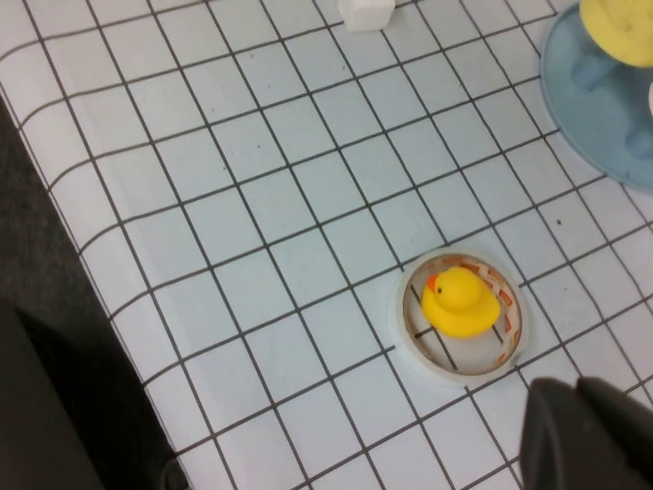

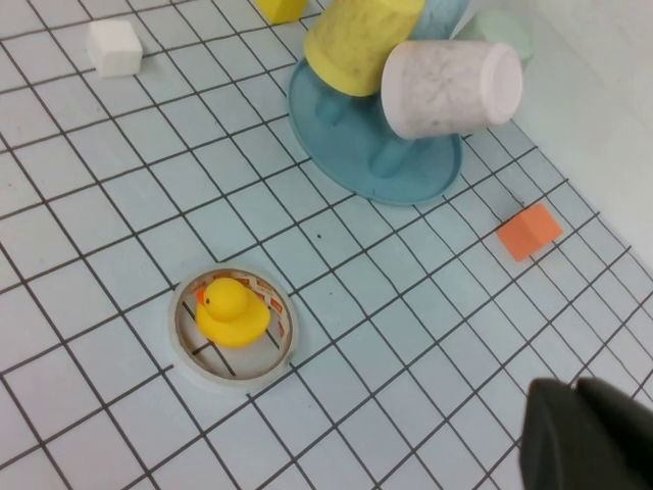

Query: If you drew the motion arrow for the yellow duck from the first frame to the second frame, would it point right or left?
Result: left
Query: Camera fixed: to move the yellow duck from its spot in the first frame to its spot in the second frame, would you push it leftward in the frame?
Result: yes
